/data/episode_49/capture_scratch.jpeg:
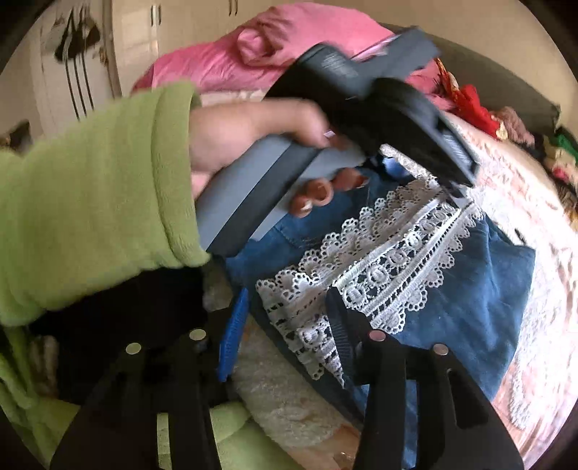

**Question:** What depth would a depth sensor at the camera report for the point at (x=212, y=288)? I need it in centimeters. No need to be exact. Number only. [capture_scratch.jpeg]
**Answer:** 18

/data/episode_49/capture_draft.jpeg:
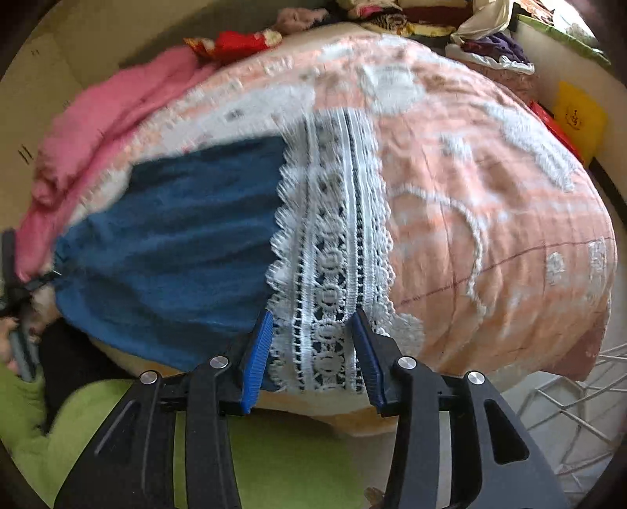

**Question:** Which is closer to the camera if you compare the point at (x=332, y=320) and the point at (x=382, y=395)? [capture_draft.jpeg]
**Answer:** point at (x=382, y=395)

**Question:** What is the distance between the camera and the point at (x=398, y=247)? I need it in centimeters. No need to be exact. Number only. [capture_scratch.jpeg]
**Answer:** 15

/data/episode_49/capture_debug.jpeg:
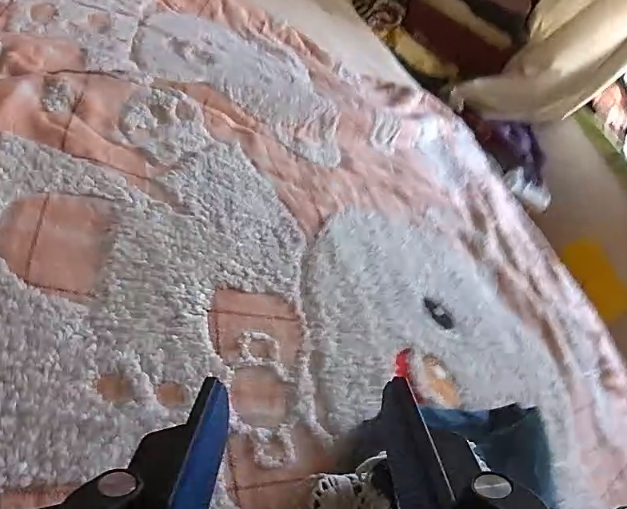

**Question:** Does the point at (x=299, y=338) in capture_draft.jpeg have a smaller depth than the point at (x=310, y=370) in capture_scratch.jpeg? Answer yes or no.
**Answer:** no

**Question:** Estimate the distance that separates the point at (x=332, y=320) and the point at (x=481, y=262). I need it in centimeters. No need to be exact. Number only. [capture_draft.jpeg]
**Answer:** 10

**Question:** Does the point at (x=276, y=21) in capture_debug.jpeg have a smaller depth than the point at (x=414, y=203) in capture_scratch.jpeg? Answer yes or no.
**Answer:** no

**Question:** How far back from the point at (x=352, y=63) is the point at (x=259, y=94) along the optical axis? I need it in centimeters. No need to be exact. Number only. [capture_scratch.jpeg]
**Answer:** 39

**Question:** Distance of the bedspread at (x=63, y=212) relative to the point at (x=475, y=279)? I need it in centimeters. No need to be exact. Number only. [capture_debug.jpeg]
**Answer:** 33

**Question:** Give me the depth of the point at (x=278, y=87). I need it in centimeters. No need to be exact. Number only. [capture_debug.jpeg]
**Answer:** 42

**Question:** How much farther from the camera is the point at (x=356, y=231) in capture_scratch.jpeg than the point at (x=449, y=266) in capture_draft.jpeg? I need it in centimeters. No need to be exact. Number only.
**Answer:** 3

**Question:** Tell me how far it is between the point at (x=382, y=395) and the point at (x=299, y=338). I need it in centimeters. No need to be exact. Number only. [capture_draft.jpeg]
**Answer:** 7

